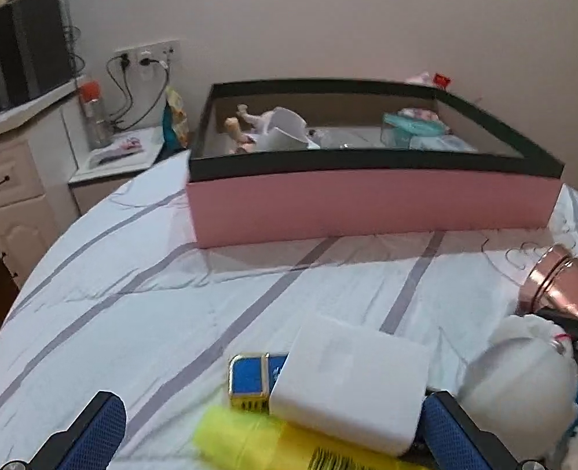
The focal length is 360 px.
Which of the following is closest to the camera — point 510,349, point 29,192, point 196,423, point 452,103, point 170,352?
point 510,349

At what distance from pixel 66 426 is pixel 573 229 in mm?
385

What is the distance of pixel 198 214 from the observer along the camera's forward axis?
207 mm

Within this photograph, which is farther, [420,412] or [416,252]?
[416,252]

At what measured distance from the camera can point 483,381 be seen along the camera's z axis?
9.4 cm

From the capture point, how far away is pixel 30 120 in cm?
77.7

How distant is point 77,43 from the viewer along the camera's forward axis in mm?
1051

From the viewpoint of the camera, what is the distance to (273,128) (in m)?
0.241

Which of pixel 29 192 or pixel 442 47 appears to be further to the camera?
pixel 442 47

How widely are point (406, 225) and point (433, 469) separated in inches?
6.29

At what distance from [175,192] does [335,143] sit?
0.557 feet

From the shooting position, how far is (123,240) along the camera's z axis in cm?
22.4

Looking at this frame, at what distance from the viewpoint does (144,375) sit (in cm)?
14.0

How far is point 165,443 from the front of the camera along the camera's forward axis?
114mm

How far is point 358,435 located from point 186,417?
69mm

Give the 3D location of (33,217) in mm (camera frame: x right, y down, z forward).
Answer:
(-758, -83, 873)

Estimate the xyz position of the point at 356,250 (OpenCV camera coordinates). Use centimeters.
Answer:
(4.1, 0.9, 21.5)

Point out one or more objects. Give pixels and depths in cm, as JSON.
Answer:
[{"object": "canister", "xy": [562, 287], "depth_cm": 13.7}, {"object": "small blue case", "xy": [250, 379], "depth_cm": 13.0}, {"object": "white box", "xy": [353, 384], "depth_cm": 10.6}]
